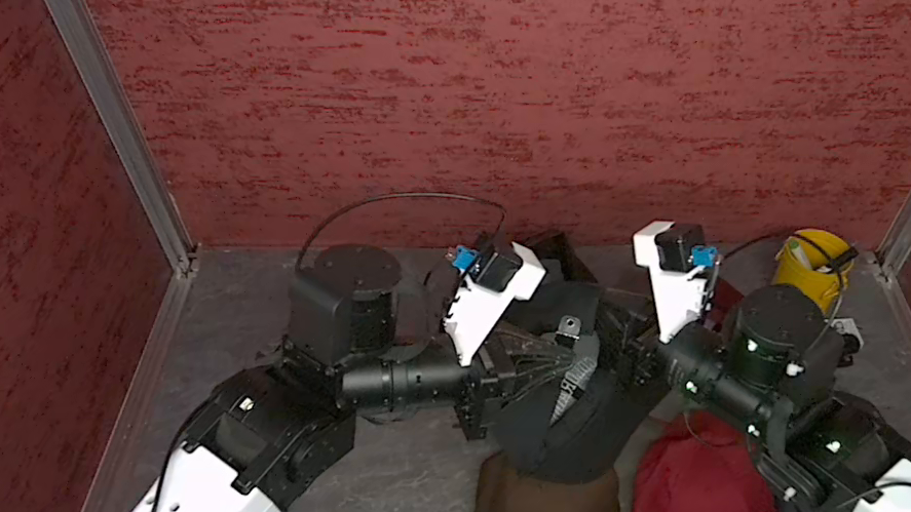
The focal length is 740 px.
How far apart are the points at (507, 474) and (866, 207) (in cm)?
75.7
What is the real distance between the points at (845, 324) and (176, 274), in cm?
109.0
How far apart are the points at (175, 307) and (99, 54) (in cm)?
40.3
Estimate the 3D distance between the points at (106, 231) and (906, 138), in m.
1.164
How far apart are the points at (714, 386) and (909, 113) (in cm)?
72.6
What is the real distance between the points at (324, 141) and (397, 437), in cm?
44.9
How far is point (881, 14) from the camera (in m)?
0.945
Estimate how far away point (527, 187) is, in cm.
115.9
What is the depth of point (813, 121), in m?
1.067
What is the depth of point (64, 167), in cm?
94.5
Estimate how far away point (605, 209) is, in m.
1.183
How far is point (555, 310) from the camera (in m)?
0.676
